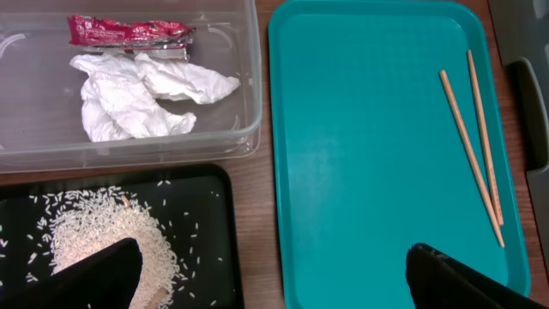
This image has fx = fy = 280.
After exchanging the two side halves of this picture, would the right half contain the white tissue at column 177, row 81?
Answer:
yes
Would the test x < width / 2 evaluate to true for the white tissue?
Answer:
yes
